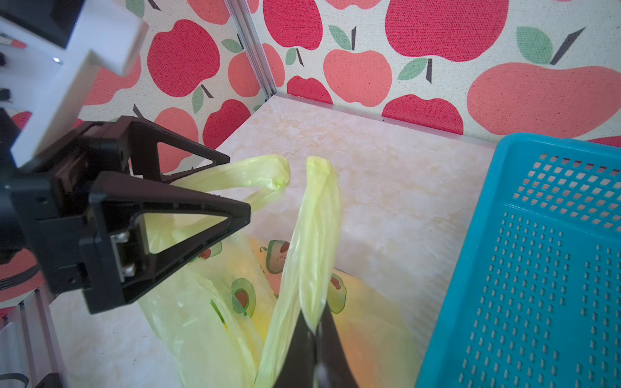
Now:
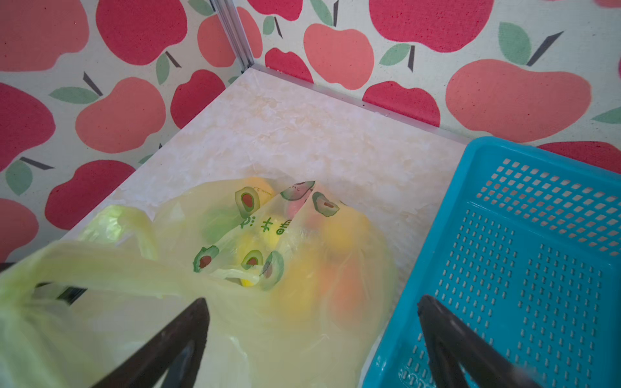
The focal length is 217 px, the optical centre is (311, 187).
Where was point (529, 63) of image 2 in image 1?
[552, 62]
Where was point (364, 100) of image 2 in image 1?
[383, 115]
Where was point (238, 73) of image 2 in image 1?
[262, 102]
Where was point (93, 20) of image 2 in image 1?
[145, 61]
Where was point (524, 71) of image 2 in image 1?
[548, 70]
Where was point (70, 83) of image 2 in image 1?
[122, 114]
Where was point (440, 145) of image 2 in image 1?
[466, 151]
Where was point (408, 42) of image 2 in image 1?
[425, 56]
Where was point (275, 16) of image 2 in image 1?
[296, 48]
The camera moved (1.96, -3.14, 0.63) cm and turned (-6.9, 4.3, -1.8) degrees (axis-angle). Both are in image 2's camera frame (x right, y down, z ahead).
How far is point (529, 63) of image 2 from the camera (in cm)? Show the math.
In image 1: (552, 62)
Lens distortion: small, but non-square pixels can throw off triangulation
Depth by eye ≈ 32.7 cm
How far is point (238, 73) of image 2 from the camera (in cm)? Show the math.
In image 1: (262, 102)
Lens distortion: small, but non-square pixels can throw off triangulation
Depth by eye ≈ 70.9 cm
